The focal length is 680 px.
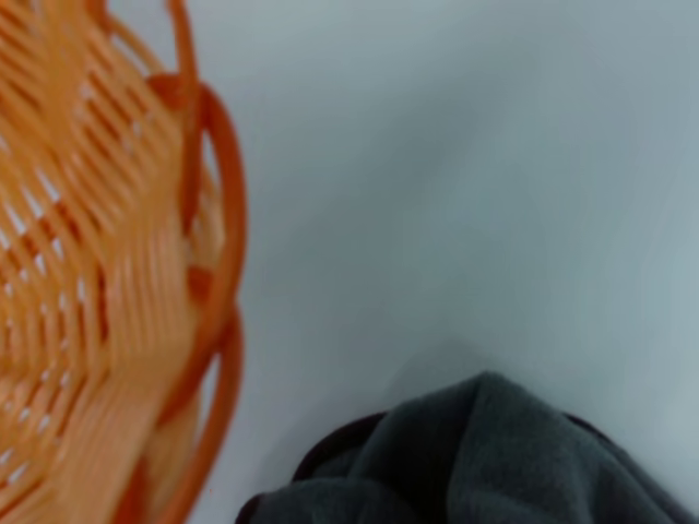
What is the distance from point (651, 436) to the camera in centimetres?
26.0

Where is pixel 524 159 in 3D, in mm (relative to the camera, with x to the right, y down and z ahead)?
(76, -38, 267)

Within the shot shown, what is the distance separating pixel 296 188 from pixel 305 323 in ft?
0.171

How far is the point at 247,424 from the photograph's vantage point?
0.252m

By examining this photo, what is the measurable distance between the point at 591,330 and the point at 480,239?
0.180 feet

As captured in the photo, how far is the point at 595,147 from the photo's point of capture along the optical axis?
10.61 inches

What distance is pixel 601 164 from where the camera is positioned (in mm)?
269

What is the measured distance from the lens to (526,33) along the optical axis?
0.271 meters

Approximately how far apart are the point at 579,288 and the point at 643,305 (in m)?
0.026

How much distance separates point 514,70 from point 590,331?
0.106 meters

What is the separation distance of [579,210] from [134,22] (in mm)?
186

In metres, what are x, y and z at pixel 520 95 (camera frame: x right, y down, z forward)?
(0.075, -0.063, 0.269)

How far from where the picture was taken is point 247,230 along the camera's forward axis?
0.846ft

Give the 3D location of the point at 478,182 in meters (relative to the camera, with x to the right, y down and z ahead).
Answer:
(0.058, -0.029, 0.265)

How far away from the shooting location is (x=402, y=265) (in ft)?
0.855

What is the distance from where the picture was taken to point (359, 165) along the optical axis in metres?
0.263

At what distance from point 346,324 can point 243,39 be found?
11.7 centimetres

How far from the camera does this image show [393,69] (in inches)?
10.49
